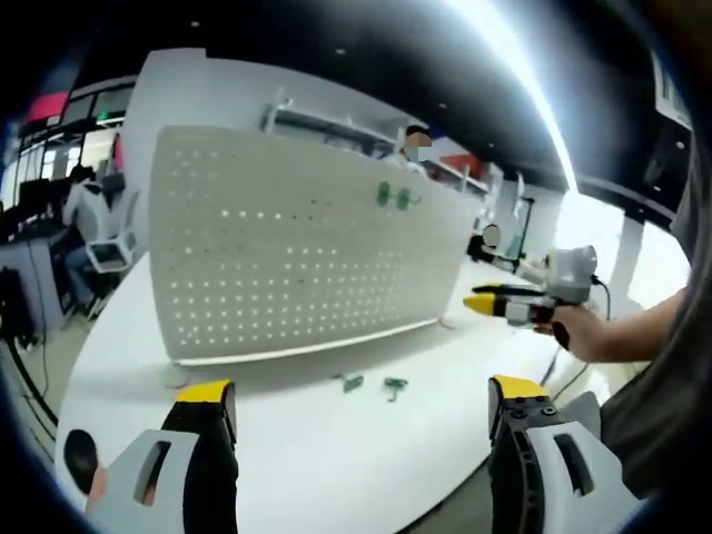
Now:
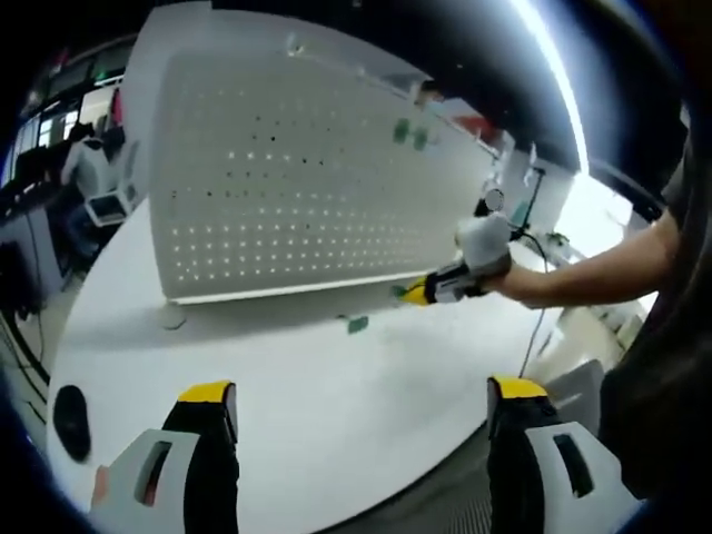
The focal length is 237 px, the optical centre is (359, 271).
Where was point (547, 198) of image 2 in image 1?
[540, 224]
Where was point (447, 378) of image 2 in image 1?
[444, 426]
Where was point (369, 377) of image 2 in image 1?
[366, 431]
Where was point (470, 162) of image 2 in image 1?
[454, 212]
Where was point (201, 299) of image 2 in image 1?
[204, 361]
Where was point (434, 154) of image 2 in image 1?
[417, 211]
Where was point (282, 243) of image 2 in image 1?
[276, 309]
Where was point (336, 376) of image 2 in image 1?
[334, 432]
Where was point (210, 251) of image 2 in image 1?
[210, 318]
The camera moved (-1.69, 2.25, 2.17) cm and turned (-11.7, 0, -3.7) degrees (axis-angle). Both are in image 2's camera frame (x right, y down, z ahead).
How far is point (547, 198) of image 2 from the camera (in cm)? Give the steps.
In image 1: (540, 224)
Lens distortion: too large to triangulate
Depth by eye ≈ 368.2 cm
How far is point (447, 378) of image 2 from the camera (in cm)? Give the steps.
In image 1: (444, 426)
Lens distortion: too large to triangulate
Depth by eye ≈ 32.8 cm
